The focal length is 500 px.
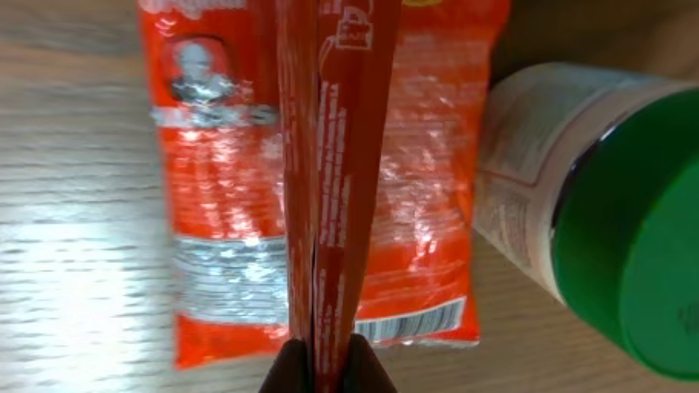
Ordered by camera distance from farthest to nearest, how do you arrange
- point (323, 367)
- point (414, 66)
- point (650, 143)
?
point (414, 66), point (650, 143), point (323, 367)

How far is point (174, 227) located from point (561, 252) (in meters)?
0.10

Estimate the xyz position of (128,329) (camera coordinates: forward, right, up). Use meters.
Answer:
(0.172, -0.079, -0.047)

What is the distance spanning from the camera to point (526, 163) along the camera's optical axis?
13.7 cm

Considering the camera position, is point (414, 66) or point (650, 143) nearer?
point (650, 143)

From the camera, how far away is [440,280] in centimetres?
16.2

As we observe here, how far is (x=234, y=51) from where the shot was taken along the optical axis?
0.12 meters

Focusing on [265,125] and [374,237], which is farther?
[374,237]

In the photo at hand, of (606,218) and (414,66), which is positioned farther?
(414,66)

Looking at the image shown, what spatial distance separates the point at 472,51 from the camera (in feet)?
0.44

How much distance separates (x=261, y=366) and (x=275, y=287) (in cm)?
5.9

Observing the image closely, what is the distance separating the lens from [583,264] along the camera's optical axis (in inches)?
4.55

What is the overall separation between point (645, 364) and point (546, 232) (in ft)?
0.12

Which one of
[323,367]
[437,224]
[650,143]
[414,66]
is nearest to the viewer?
[323,367]

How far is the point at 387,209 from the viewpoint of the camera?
0.478ft

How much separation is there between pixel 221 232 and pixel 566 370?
180mm

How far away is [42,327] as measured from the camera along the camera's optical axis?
0.16 metres

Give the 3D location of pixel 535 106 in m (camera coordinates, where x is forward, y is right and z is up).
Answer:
(0.143, 0.052, 0.025)

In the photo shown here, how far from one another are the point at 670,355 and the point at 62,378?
187 mm

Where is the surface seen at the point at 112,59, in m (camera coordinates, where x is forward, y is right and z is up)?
(0.141, -0.069, 0.040)

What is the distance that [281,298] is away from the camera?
0.15 m

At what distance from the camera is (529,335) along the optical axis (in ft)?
0.72

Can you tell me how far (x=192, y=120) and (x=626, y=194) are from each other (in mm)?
100
